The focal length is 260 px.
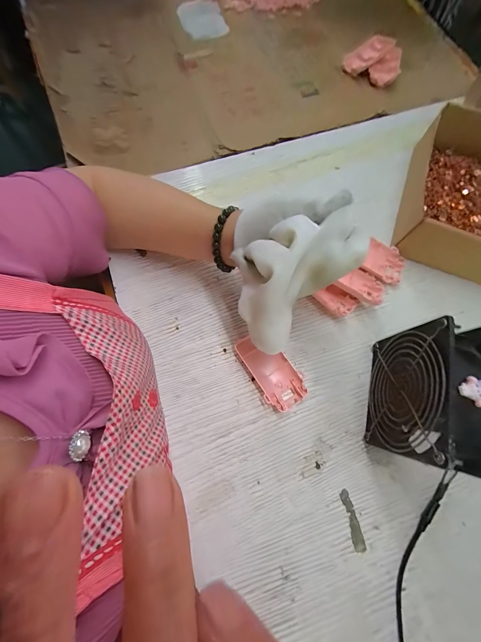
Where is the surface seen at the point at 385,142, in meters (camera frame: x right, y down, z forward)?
(0.237, -0.291, 0.428)

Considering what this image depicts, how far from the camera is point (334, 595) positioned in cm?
25.7

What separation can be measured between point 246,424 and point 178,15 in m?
0.742

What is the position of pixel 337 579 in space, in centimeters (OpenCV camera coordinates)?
(9.7, 25.7, 26.1)

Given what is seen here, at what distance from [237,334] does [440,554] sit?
1.010 feet

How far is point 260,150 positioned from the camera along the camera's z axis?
419 mm

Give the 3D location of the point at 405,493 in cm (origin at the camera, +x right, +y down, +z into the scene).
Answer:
(17.8, 18.6, 28.3)

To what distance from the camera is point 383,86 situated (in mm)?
478

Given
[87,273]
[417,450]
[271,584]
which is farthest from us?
[87,273]

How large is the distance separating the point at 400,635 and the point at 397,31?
3.149 feet

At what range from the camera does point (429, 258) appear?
348 mm

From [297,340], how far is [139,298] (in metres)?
0.209

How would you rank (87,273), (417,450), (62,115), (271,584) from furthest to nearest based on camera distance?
(62,115)
(87,273)
(271,584)
(417,450)

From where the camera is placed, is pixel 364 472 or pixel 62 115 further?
pixel 62 115

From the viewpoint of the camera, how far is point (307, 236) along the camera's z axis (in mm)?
202

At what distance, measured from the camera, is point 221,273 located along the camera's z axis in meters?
0.353

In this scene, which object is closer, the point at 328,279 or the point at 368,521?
the point at 328,279

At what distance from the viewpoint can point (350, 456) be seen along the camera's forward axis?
294 millimetres

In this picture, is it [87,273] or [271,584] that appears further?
[87,273]

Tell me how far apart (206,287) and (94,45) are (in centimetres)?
45.5

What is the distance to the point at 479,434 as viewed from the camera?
0.195m

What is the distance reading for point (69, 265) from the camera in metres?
0.299

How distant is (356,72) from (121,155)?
44.6 cm
